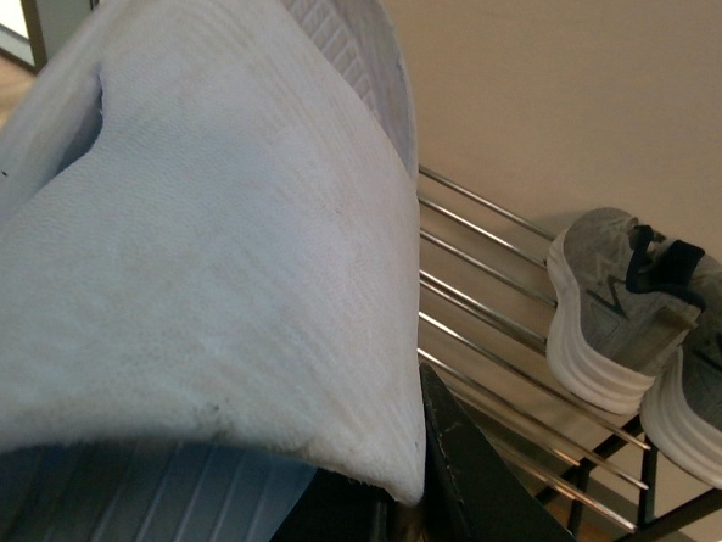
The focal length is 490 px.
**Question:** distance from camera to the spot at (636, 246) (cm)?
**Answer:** 35.0 centimeters.

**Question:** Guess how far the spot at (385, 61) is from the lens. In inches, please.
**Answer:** 5.2 inches.

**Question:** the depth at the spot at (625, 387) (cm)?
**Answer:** 33.4 centimeters.

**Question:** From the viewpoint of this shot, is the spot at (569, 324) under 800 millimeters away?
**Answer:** Yes.

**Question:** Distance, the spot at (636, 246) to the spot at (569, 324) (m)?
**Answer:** 0.074 meters.

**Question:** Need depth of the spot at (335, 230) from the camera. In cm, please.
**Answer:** 7.2 centimeters.

